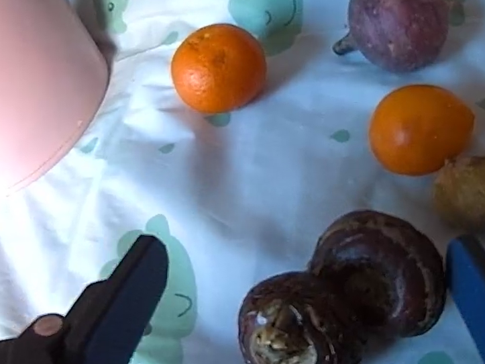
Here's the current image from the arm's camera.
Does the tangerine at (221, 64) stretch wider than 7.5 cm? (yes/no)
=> no
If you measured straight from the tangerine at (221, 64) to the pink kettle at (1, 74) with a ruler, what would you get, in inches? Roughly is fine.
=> approximately 5 in
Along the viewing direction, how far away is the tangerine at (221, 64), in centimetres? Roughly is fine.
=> approximately 18 cm
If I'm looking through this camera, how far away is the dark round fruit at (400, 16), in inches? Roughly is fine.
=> approximately 7 in
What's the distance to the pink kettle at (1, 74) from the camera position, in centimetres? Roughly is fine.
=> approximately 17 cm
